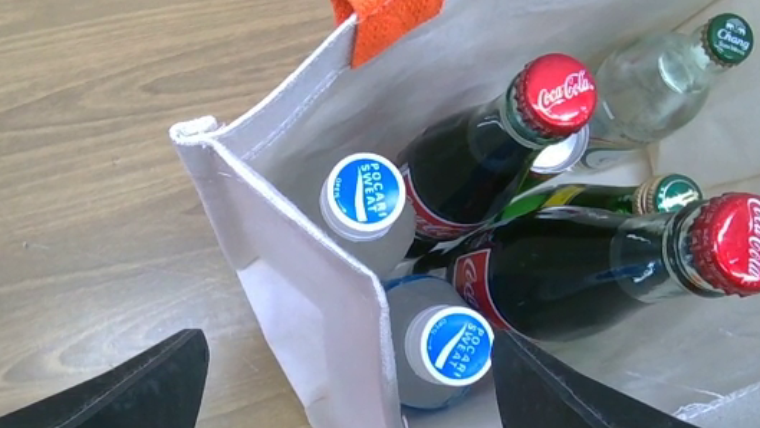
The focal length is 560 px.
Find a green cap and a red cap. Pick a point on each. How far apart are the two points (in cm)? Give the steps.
Green cap: pixel (727, 33), depth ≈ 28.7 cm
Red cap: pixel (743, 243), depth ≈ 14.5 cm
Difference across the image ≈ 14.4 cm
Depth difference = 28.7 - 14.5 = 14.2 cm
Total distance = √(difference across the image² + depth difference²) = √(14.4² + 14.2²) = 20.2 cm
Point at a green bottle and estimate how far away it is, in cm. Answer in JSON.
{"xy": [663, 193], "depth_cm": 25.3}
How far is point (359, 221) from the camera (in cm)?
20.5
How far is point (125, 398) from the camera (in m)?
0.101
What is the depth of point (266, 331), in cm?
39.4
